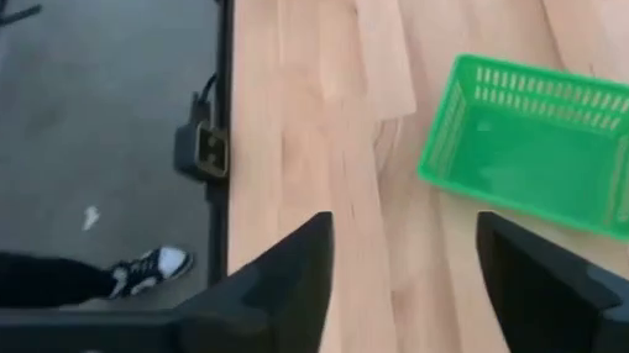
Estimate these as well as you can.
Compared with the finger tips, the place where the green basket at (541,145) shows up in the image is higher.
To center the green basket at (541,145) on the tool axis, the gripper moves 13.4 cm right and 5.3 cm down.
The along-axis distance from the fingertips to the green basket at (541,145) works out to 22.9 cm.
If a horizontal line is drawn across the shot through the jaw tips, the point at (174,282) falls below it.
